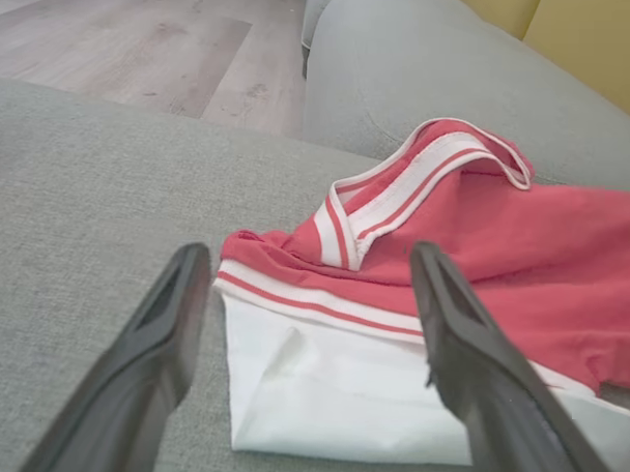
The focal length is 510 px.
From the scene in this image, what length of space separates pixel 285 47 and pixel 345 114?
4.914 ft

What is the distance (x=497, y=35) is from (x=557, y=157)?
0.748 meters

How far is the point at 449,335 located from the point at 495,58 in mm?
936

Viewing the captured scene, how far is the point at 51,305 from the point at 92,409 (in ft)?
0.479

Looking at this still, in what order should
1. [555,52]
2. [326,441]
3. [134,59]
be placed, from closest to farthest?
[326,441] → [555,52] → [134,59]

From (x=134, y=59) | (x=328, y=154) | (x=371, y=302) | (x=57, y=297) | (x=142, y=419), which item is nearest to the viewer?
(x=142, y=419)

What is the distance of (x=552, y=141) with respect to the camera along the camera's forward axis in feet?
2.054

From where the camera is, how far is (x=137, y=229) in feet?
0.795

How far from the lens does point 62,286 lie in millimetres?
203

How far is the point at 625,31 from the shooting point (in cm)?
106.6

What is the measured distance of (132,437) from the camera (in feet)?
0.220

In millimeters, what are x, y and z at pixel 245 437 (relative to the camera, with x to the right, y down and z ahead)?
(-23, 65, 166)

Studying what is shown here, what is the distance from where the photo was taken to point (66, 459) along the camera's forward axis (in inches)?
2.39

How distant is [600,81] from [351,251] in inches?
44.44

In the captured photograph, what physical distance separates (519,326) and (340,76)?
637mm

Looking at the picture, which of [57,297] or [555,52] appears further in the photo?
[555,52]

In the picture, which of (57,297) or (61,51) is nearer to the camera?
(57,297)

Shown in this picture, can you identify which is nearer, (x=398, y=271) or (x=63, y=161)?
(x=398, y=271)

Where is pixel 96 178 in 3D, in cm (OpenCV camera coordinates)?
(-11.9, -3.2, 27.4)

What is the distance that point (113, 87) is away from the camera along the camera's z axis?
1.281 meters

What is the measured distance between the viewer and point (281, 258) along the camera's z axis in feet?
0.751

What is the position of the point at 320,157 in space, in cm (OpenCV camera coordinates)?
(0.4, -5.7, 37.0)

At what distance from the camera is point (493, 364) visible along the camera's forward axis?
78mm
